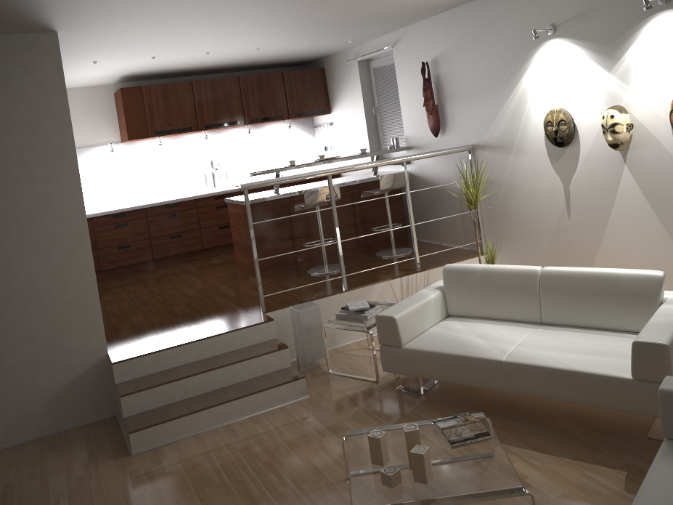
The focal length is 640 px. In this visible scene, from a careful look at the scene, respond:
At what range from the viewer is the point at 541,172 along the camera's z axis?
529cm

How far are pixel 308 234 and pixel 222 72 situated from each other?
3.00 metres

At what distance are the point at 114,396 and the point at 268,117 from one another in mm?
4408

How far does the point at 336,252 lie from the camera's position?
273 inches

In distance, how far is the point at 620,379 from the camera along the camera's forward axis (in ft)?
11.2

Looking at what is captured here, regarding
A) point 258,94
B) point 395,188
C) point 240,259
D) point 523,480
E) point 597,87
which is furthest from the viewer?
point 258,94

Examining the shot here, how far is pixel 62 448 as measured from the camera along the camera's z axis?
4.42 meters

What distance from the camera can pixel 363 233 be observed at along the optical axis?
7038 millimetres

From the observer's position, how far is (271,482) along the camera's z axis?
366 cm

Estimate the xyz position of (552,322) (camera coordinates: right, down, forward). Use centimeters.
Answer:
(138, 44, 422)

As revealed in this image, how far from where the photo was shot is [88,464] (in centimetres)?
415

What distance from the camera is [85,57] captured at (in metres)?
5.53

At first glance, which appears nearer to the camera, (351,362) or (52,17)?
(52,17)

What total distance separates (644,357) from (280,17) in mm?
3531

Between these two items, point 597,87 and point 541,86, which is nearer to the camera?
point 597,87

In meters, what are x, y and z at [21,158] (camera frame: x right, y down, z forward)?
(-2.19, -0.65, 4.33)

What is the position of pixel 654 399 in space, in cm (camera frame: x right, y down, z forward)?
(158, 71, 334)

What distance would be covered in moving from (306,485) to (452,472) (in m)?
0.91

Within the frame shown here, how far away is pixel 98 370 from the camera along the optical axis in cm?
475

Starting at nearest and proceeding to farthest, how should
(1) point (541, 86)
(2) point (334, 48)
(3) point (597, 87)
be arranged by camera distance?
(3) point (597, 87)
(1) point (541, 86)
(2) point (334, 48)

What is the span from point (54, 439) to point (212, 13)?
318 cm

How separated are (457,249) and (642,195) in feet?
7.40

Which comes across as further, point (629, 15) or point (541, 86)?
point (541, 86)
